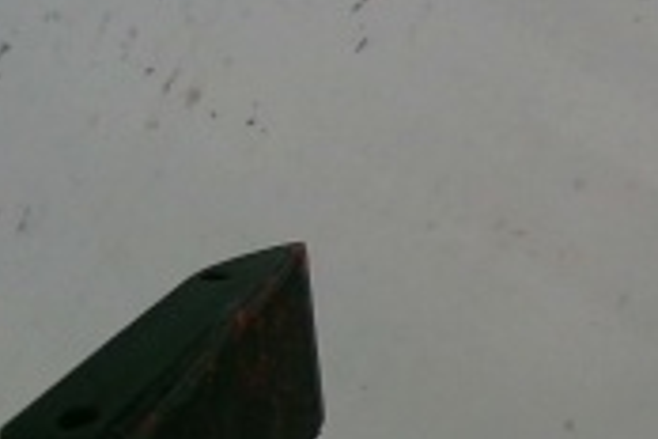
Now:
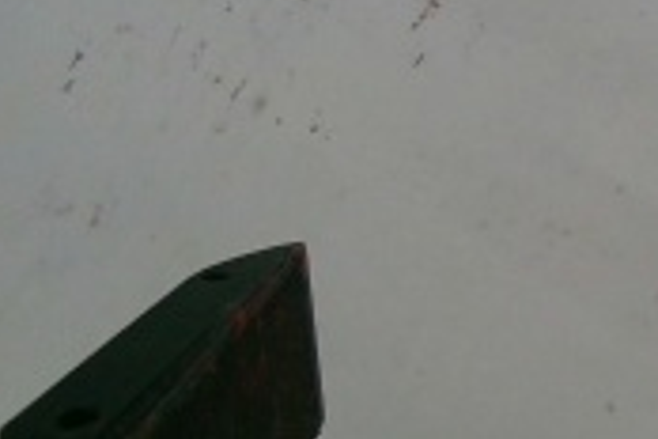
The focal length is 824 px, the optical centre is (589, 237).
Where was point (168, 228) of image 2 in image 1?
[99, 233]
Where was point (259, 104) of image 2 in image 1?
[193, 95]
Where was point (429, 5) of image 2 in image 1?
out of view
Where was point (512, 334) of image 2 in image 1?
[464, 344]
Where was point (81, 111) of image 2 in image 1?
[7, 107]
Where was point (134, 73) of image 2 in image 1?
[62, 65]
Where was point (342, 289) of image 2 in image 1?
hidden
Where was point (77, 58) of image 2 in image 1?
[3, 50]
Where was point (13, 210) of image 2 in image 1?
out of view
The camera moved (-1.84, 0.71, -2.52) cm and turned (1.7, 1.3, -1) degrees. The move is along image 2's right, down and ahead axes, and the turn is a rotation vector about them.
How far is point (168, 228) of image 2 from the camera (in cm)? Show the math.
Same point in image 1: (99, 233)
Lens distortion: small
Without the rotation = (99, 233) rotated by (-1.7, -1.3, 1) degrees = (73, 249)
Shift in x = 73 − 168 = -95 px
Pixels from centre = 73 − 589 = -516 px
Depth = (focal length × move right − pixels from centre × move ahead) ÷ shift = (824 × (-1.84) − (-516) × (-2.52)) ÷ (-95) = (-1516.16 − 1300.32) ÷ (-95) = -2816.48 ÷ (-95) = 29.6 cm
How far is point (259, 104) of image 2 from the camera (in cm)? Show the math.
Same point in image 1: (193, 95)
Lens distortion: small
Without the rotation = (193, 95) rotated by (-1.7, -1.3, 1) degrees = (174, 112)
Shift in x = 174 − 259 = -85 px
Pixels from centre = 174 − 589 = -415 px
Depth = (focal length × move right − pixels from centre × move ahead) ÷ shift = (824 × (-1.84) − (-415) × (-2.52)) ÷ (-85) = (-1516.16 − 1045.8) ÷ (-85) = -2561.96 ÷ (-85) = 30.1 cm
